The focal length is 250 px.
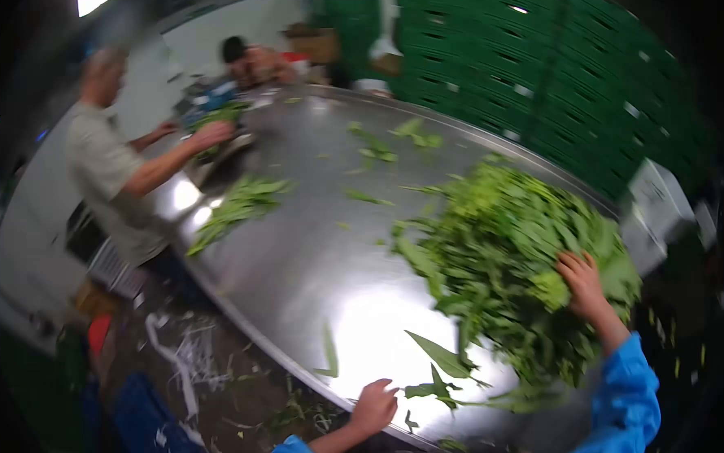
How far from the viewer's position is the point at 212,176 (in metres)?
0.92

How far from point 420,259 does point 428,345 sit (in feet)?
0.73

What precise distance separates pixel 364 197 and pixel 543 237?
0.53 metres

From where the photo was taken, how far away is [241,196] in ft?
2.67

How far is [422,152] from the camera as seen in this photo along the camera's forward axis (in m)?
0.90

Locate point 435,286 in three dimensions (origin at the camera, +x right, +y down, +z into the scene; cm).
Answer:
(18.6, 14.9, 59.7)

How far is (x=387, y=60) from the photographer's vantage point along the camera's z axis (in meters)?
2.24

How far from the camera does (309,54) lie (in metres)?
2.05

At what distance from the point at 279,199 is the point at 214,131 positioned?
1.132 feet

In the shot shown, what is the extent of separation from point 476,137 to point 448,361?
85.7cm

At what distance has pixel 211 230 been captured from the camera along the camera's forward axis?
723mm

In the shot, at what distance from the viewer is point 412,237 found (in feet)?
2.22

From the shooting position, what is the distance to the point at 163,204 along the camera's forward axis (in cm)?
137.5

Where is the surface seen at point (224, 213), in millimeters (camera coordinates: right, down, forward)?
(-481, -47, 779)

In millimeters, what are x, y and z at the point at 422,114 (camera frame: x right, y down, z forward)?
(277, -509, 1036)

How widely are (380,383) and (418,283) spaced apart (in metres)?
0.28

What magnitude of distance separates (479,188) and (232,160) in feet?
3.04

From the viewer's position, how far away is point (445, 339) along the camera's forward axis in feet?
1.79
